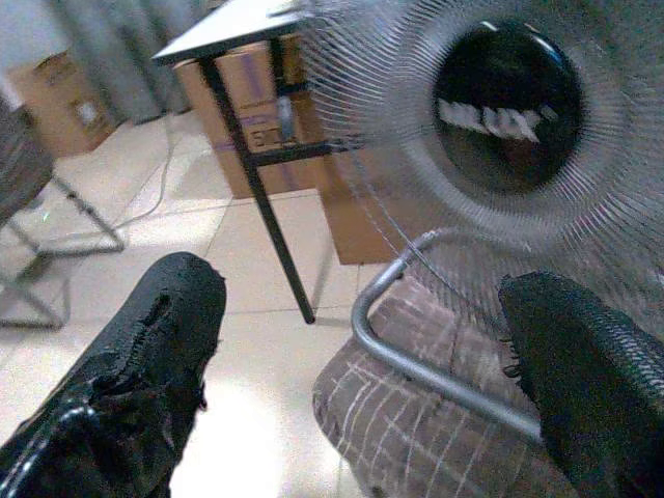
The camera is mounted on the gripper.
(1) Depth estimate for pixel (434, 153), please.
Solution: Around 281 millimetres.
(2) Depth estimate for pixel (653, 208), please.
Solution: Around 194 millimetres.
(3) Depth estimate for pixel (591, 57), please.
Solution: Around 181 millimetres.
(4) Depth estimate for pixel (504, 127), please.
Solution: Around 212 millimetres.
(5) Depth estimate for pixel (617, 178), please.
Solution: Around 198 millimetres.
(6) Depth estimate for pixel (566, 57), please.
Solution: Around 186 millimetres.
